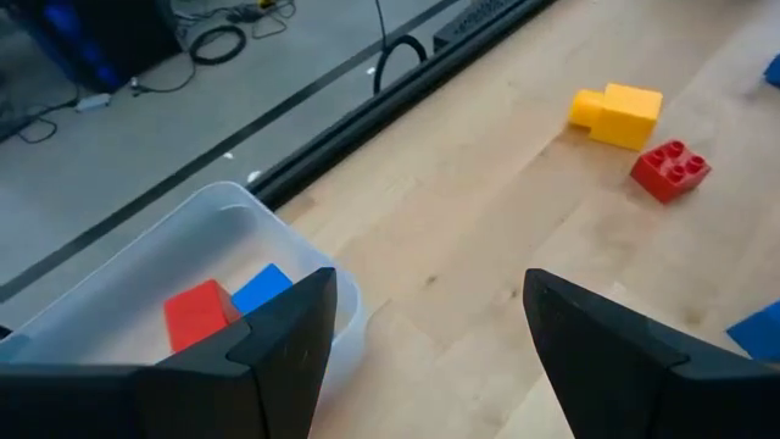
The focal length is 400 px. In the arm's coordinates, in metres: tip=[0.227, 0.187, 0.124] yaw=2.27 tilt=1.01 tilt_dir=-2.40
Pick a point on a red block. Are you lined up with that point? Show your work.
Red block: at (670, 170)
Where the gripper would land if lowered vertically: (432, 405)
Error right in the image ≈ 0.165 m
Error up in the image ≈ 0.132 m
Image right, in the arm's axes = (cos(yaw), sin(yaw)) = (cos(2.27), sin(2.27)) = (-0.644, 0.765)
Image up, in the arm's axes = (-sin(yaw), cos(yaw)) = (-0.765, -0.644)
Move = error right * image right + error up * image up = 0.165 * (-0.644, 0.765) + 0.132 * (-0.765, -0.644) = (-0.207, 0.041) m
Goal = tip + move = (0.227, 0.187) + (-0.207, 0.041) = (0.020, 0.228) m
Length of the move = sqrt((-0.207)^2 + 0.041^2) = 0.211 m
Lined up (within 0.02 m)? 0.211 >= 0.02, so no
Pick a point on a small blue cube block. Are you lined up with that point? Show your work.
Small blue cube block: at (269, 282)
Where the gripper would land if lowered vertically: (432, 405)
Error right in the image ≈ -0.088 m
Error up in the image ≈ 0.058 m
Image right, in the arm's axes = (cos(yaw), sin(yaw)) = (cos(2.27), sin(2.27)) = (-0.644, 0.765)
Image up, in the arm's axes = (-sin(yaw), cos(yaw)) = (-0.765, -0.644)
Move = error right * image right + error up * image up = -0.088 * (-0.644, 0.765) + 0.058 * (-0.765, -0.644) = (0.012, -0.105) m
Goal = tip + move = (0.227, 0.187) + (0.012, -0.105) = (0.239, 0.082) m
Length of the move = sqrt(0.012^2 + (-0.105)^2) = 0.106 m
Lined up (within 0.02 m)? 0.106 >= 0.02, so no
